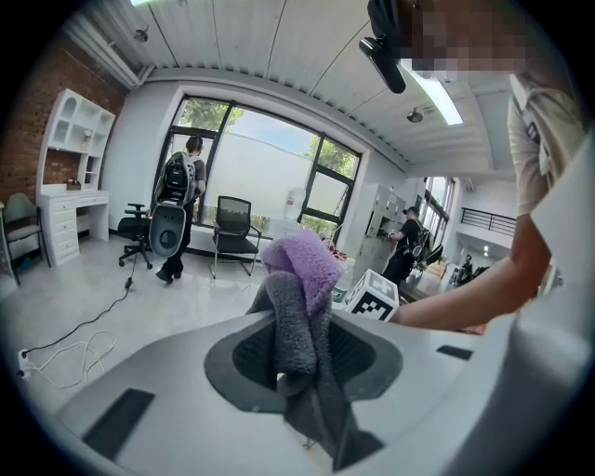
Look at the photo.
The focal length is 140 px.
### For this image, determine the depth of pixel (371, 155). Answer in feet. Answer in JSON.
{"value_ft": 7.8}

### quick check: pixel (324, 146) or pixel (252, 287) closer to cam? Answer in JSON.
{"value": "pixel (252, 287)"}

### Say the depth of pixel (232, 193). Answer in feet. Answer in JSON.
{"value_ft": 7.2}

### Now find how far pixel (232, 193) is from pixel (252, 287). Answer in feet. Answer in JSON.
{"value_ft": 5.2}

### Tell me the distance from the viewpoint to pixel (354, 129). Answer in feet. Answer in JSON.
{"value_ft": 6.7}

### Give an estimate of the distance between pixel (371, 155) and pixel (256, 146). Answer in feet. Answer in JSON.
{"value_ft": 7.3}

